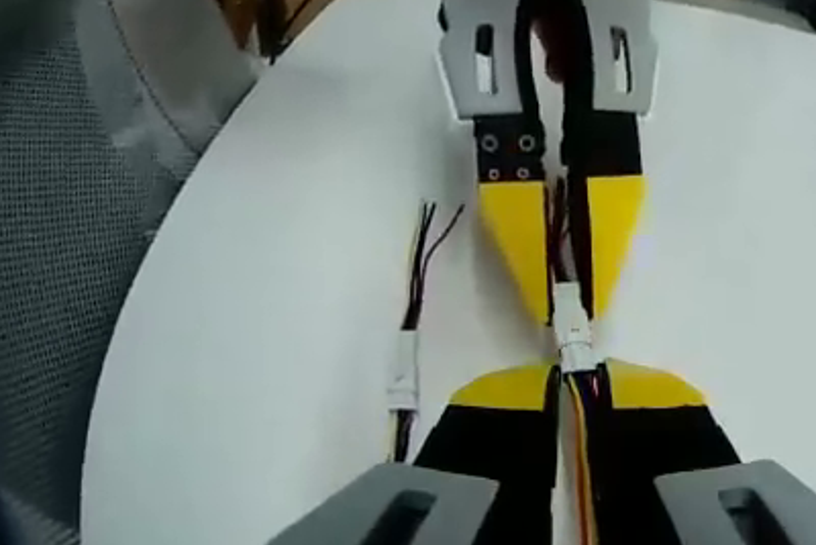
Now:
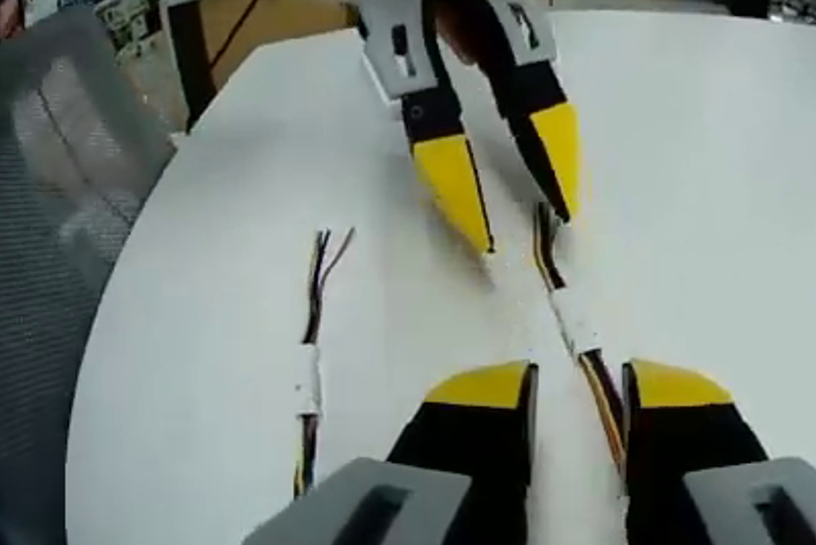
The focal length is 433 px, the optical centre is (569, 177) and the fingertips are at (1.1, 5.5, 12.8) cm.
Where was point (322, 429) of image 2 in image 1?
[416, 427]
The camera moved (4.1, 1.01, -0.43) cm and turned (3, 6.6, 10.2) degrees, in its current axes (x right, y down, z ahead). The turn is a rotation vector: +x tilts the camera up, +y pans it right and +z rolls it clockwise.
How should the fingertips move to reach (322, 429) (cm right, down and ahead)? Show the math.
Match in image 1: (416, 427)
Lens distortion: too large to triangulate
Estimated depth ≈ 11.9 cm
Right of the camera ≈ -9.0 cm
Down from the camera ≈ 9.2 cm
From the fingertips = (right, down, depth) − fingertips = (-9.0, 9.2, 11.9) − (1.1, 5.5, 12.8) = (-10.1, 3.7, -0.9) cm
Is that point where the fingertips would close? no
